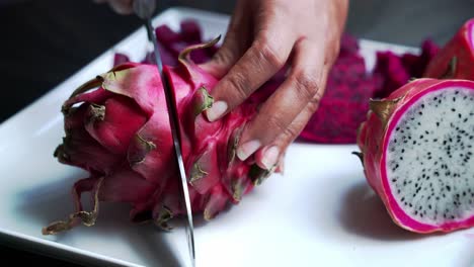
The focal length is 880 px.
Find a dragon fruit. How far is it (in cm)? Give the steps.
Pixel: (146, 145)
Edges: (63, 139), (269, 171)
Size in pixels = sqrt((269 - 63)**2 + (171 - 139)**2) = 208 px
True size ~ 12.0 cm
Depth = focal length * true size / size in pixels = 880 * 12.0 / 208 = 50.8 cm
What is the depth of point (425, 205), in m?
0.530
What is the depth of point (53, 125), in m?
0.633
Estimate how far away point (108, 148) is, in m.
0.498
